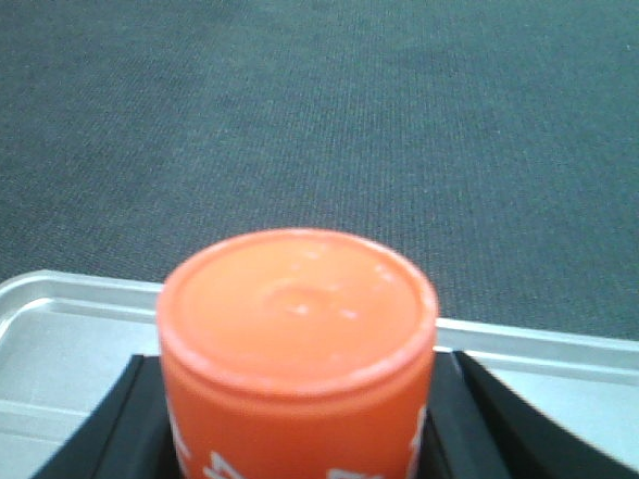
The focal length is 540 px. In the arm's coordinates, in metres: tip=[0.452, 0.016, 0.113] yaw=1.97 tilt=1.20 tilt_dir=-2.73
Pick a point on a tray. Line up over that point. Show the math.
Tray: at (42, 348)
Where the gripper would land: (292, 375)
Error right in the image ≈ -0.078 m
Error up in the image ≈ 0.036 m
Image right, in the arm's axes = (cos(yaw), sin(yaw)) = (cos(1.97), sin(1.97)) = (-0.389, 0.921)
Image up, in the arm's axes = (-sin(yaw), cos(yaw)) = (-0.921, -0.389)
Move = error right × image right + error up × image up = -0.078 × (-0.389, 0.921) + 0.036 × (-0.921, -0.389) = (-0.003, -0.086) m
Target = tip + move = (0.452, 0.016) + (-0.003, -0.086) = (0.449, -0.070) m
Distance to move = √((-0.003)² + (-0.086)²) = 0.086 m
Lined up before the move (within 0.02 m)? 0.086 ≥ 0.02, so no
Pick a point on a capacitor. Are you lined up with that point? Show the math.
Capacitor: at (297, 327)
Where the gripper would land: (292, 375)
Error right in the image ≈ 0.000 m
Error up in the image ≈ -0.020 m (as if seen from straight overhead; perspective puts the point's pixel above the landing spot)
Image right, in the arm's axes = (cos(yaw), sin(yaw)) = (cos(1.97), sin(1.97)) = (-0.389, 0.921)
Image up, in the arm's axes = (-sin(yaw), cos(yaw)) = (-0.921, -0.389)
Move = error right × image right + error up × image up = 0.000 × (-0.389, 0.921) + (-0.020) × (-0.921, -0.389) = (0.018, 0.008) m
Target = tip + move = (0.452, 0.016) + (0.018, 0.008) = (0.470, 0.024) m
Distance to move = √(0.018² + 0.008²) = 0.01970 m
Lined up (within 0.02 m)? 0.01970 < 0.02, so yes
